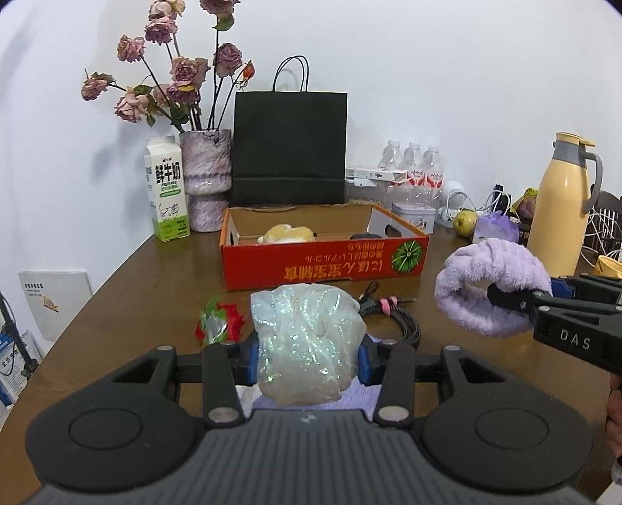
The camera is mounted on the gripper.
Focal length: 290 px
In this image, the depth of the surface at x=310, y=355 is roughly 4.6in.
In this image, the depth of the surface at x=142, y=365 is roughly 3.2in.
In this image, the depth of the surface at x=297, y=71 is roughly 25.1in.
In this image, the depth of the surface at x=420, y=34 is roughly 23.9in.
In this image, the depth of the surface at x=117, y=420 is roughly 1.9in.
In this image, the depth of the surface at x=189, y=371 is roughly 3.6in.
